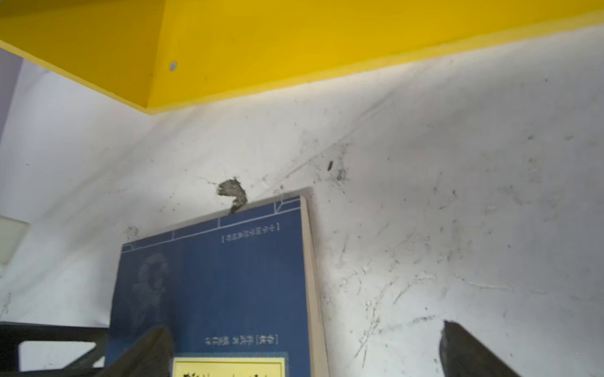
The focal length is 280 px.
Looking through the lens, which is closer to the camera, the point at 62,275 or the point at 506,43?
the point at 506,43

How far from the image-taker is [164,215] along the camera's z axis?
0.829 feet

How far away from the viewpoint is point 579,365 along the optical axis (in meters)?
0.120

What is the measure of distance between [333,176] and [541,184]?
10.7cm

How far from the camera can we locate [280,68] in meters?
0.208

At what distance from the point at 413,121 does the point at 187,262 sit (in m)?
0.182

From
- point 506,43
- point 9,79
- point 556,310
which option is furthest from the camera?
point 9,79

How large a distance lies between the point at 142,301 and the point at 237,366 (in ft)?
0.348

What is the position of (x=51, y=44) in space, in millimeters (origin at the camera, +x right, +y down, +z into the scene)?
(-185, -100, 205)

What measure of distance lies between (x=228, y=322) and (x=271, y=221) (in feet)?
0.216

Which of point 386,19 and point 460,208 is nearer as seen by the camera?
point 460,208

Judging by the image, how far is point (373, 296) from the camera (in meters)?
0.161

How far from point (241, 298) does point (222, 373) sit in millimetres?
41

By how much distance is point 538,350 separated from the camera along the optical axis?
0.413 feet

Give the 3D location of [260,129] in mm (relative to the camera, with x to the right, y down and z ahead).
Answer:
(-32, -43, 220)

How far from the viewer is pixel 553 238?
129 mm

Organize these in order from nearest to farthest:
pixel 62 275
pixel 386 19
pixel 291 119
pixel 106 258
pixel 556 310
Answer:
pixel 556 310
pixel 386 19
pixel 291 119
pixel 106 258
pixel 62 275

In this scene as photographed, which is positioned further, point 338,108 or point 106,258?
point 106,258

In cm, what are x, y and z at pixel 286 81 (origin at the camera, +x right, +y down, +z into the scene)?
(-1.1, -7.5, 20.8)

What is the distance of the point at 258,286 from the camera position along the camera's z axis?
178mm

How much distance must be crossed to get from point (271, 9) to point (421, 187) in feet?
0.577

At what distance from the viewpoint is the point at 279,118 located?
213 mm

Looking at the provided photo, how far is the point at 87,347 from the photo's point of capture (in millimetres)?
272
